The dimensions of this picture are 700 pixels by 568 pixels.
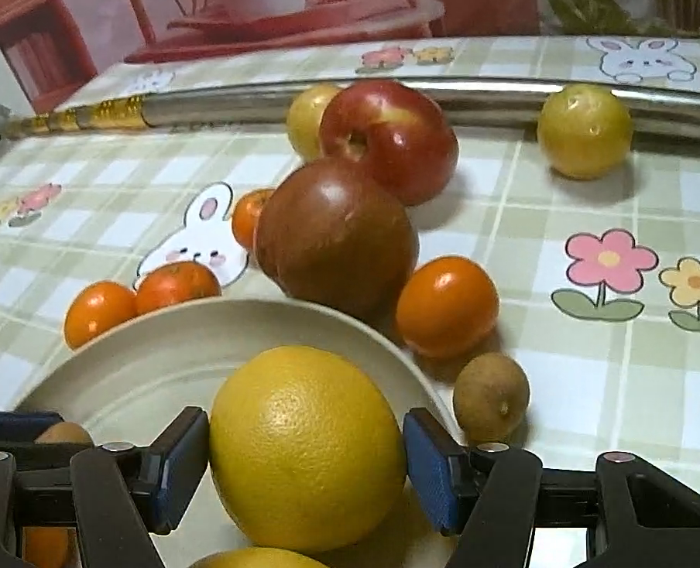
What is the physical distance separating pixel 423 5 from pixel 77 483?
690 mm

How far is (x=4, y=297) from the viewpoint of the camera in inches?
13.93

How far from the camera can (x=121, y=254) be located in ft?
1.14

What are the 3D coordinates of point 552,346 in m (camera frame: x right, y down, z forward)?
(0.080, 0.024, 0.219)

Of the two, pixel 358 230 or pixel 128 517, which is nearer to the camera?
pixel 128 517

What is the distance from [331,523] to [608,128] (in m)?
0.22

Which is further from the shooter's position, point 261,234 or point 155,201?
point 155,201

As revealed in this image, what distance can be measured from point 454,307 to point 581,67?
0.26 metres

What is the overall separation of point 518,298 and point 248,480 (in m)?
0.15

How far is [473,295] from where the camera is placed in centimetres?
21.0

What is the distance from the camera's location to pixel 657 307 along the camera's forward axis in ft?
0.71

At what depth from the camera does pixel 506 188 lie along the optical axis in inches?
11.55

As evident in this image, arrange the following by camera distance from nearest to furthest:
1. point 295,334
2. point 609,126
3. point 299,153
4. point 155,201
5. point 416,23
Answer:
point 295,334 → point 609,126 → point 299,153 → point 155,201 → point 416,23

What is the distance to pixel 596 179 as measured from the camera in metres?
0.28

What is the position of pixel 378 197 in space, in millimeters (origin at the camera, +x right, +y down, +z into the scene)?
(11, -34, 225)

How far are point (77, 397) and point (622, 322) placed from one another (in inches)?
9.17

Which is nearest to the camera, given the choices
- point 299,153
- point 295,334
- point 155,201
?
point 295,334

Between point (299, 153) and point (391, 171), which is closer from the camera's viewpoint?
point (391, 171)

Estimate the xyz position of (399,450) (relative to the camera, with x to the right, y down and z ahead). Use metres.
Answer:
(0.013, 0.041, 0.138)

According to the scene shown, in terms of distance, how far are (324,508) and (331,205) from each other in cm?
12.7

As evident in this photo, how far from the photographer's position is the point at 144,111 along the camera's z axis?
1.500 ft

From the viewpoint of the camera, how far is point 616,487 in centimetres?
7.9

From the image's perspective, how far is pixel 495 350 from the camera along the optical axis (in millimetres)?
226
